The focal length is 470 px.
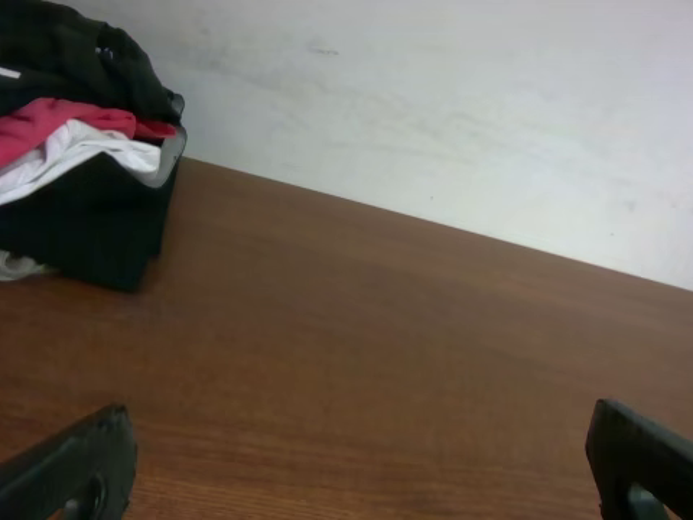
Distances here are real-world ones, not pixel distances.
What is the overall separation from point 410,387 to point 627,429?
0.935 ft

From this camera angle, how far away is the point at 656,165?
592mm

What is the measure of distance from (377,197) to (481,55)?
0.212m

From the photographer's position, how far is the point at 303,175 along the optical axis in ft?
2.025

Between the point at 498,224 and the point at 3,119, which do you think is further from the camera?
the point at 498,224

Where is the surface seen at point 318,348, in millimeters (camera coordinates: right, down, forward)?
(-21, 69, 367)

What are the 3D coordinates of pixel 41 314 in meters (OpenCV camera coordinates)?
(-0.208, 0.037, 0.325)

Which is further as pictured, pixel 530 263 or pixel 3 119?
pixel 530 263

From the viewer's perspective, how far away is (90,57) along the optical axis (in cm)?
40.0

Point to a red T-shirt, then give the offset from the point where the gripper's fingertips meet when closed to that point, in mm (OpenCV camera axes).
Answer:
(7, 136), offset (-236, -119, 235)

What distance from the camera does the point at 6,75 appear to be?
0.339 meters

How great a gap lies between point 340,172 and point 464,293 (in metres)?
0.233

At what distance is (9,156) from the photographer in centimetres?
33.0

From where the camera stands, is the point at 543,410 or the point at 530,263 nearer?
the point at 543,410

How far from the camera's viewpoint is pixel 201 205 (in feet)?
1.673

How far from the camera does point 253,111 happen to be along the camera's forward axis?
58.0cm

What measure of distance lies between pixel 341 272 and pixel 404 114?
0.754 feet

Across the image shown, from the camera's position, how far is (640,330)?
535 mm
